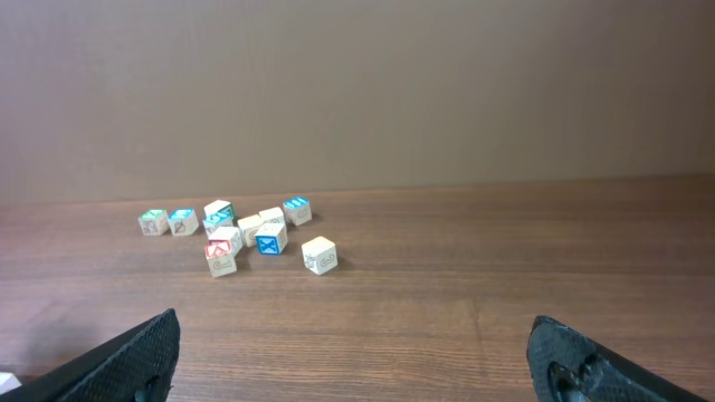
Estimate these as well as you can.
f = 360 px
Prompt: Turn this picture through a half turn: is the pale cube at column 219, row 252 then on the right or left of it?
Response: Right.

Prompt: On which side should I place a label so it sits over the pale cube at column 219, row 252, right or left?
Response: Left.

